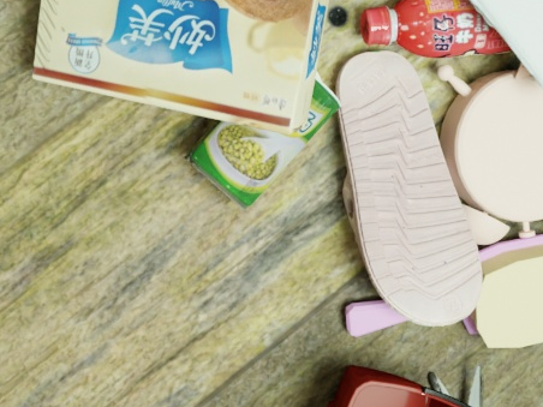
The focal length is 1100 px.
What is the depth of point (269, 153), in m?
0.859
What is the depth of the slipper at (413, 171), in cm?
93.6
